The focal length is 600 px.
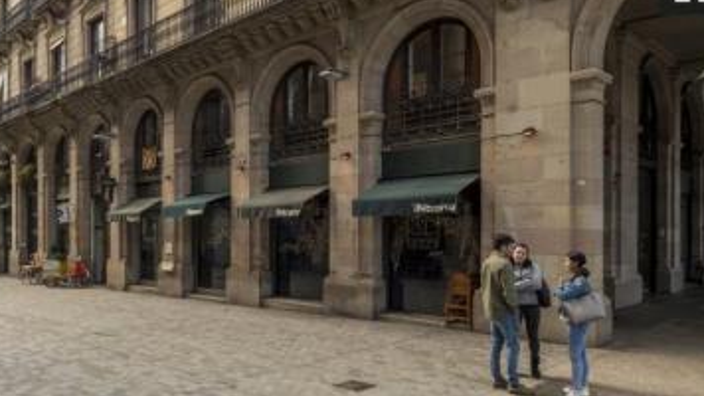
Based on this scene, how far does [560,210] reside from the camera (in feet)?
32.5

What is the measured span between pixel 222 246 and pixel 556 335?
32.2 feet

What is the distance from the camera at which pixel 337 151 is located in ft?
43.0

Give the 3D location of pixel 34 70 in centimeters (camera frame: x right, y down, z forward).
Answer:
(-1428, -572, 2624)

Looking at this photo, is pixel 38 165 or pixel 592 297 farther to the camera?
pixel 38 165

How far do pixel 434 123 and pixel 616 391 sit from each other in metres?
6.69

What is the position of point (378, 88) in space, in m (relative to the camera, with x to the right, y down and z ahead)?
(0.53, -2.30, 12.85)

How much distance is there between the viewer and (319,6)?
13229 millimetres

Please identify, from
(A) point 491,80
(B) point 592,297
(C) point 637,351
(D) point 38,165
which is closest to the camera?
(B) point 592,297

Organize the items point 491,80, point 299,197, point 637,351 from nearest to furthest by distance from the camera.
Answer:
point 637,351, point 491,80, point 299,197

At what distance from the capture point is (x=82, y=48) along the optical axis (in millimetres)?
22558

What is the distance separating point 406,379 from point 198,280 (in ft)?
37.0

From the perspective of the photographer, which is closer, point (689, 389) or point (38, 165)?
point (689, 389)

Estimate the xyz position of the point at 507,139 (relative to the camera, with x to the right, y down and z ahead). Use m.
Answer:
(2.63, -0.99, 10.56)

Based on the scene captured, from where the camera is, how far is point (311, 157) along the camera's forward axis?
46.9 ft

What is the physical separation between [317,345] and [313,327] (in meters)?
1.83

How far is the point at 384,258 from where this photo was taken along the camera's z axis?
12.9 m

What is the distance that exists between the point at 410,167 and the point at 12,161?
2256cm

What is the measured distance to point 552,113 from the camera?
398 inches

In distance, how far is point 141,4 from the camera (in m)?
19.6

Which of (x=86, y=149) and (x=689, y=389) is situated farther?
(x=86, y=149)

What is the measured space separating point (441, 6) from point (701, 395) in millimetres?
7863

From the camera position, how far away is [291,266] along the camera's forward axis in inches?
584
